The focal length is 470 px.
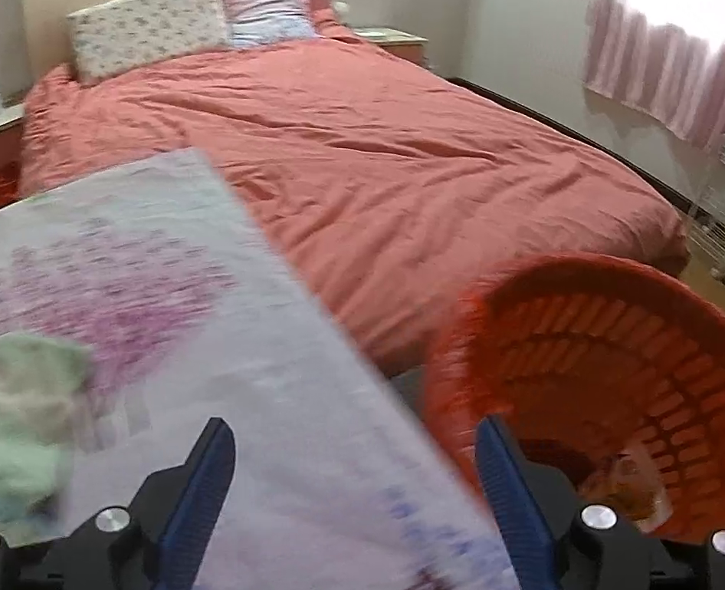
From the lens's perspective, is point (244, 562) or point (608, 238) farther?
point (608, 238)

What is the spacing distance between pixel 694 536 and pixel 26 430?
1.475ft

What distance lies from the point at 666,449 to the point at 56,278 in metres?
0.525

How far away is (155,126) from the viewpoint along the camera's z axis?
3.759 feet

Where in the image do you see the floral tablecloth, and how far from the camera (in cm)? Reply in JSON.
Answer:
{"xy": [130, 288], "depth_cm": 27.4}

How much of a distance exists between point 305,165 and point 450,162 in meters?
0.324

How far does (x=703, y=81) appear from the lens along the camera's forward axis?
5.161ft

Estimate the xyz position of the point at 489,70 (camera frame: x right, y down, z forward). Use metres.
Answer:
(0.836, -1.481, 2.791)

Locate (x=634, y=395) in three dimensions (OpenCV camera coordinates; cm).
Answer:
(25.1, 9.0, 37.7)

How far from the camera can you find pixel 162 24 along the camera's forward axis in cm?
161.2

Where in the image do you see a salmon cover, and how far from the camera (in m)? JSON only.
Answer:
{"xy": [398, 166], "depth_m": 0.996}

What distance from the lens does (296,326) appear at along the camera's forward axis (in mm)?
257

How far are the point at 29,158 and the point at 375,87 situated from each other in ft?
3.629

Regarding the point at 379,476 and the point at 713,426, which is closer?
the point at 379,476

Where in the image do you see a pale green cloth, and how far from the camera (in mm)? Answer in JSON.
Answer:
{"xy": [0, 426], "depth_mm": 162}

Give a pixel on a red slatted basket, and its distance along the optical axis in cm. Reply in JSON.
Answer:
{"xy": [613, 396], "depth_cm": 39.0}

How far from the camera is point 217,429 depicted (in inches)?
4.04

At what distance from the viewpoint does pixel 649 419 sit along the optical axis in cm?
37.1

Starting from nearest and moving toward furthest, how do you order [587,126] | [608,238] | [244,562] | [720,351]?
[244,562]
[720,351]
[608,238]
[587,126]

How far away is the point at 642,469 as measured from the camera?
0.361 m

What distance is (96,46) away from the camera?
4.891 ft
